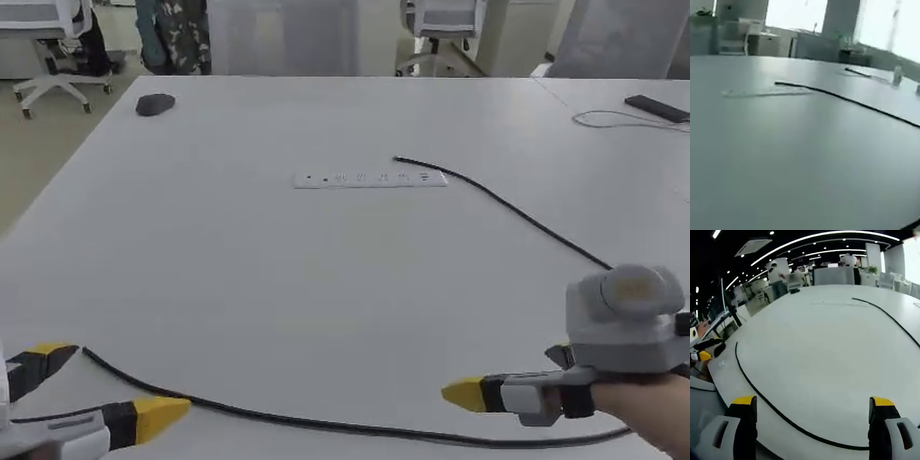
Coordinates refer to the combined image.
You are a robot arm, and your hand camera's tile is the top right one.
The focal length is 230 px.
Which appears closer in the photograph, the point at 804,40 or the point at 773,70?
the point at 773,70

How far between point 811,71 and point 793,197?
0.894 m

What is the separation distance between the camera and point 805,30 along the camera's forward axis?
3.738m

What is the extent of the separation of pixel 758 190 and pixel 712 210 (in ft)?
0.218

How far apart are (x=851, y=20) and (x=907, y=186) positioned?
306.6 centimetres

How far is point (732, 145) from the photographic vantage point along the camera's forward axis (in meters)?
0.348

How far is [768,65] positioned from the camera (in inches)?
40.64

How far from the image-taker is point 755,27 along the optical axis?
11.213 feet

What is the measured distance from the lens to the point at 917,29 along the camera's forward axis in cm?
233.4

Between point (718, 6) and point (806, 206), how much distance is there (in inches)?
280.27

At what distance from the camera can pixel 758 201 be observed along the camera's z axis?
0.250m

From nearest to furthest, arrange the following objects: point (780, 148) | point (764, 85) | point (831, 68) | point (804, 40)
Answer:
point (780, 148)
point (764, 85)
point (831, 68)
point (804, 40)

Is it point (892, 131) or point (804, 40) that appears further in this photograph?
point (804, 40)

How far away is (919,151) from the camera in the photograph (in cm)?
48.7

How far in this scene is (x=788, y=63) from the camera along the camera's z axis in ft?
3.874

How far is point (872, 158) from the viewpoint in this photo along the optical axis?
1.349 ft

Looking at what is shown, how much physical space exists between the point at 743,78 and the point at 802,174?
0.516 m

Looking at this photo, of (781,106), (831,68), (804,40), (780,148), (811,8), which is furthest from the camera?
(811,8)

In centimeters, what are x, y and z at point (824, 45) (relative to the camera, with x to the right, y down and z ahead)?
(28.9, -96.4, 306.0)

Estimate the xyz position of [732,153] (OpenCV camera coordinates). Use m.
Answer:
(-0.110, 0.057, 0.329)

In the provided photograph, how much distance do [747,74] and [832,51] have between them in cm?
241.2

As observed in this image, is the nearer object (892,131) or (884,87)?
(892,131)

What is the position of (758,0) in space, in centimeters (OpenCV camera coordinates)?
(-99.2, -265.7, 468.8)
